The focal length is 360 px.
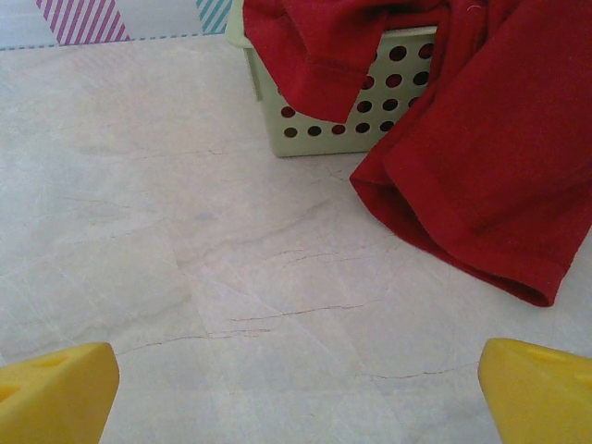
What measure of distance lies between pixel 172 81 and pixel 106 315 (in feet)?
0.739

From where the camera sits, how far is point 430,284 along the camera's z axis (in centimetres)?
17.8

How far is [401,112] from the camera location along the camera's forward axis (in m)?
0.212

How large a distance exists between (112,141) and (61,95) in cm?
10.5

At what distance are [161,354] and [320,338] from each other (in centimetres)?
7.4

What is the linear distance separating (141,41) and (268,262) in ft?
1.062

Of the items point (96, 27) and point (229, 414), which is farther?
point (96, 27)

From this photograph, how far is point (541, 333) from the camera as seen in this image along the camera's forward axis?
0.159 metres

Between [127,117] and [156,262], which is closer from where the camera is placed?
[156,262]

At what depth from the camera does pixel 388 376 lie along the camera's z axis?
0.501 feet

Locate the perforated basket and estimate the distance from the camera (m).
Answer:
(302,143), 0.233 m

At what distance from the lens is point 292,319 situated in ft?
0.566

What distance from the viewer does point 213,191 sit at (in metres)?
0.231

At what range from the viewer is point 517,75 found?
0.147 metres

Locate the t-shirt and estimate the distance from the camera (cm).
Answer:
[481,176], 16.5 cm

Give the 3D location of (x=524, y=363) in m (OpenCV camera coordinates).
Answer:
(0.050, 0.030, 0.077)

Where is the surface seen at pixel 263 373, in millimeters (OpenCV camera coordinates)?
(-12, 65, 158)

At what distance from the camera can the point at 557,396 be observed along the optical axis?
2.67 inches
